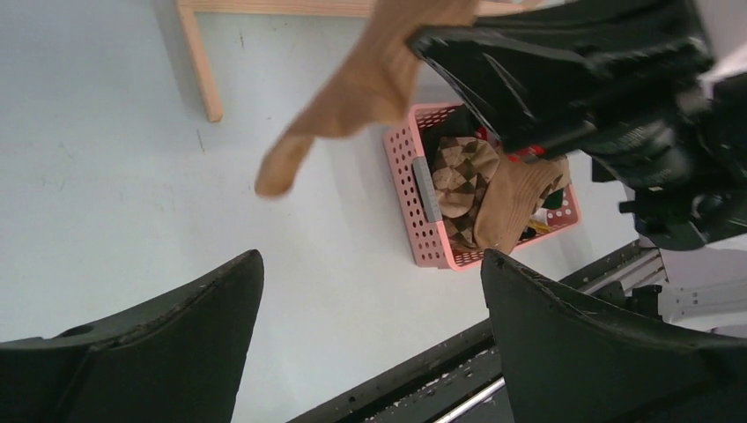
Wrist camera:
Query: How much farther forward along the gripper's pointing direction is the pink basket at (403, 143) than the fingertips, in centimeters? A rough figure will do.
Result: Approximately 29cm.
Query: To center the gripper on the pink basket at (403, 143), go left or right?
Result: Right.
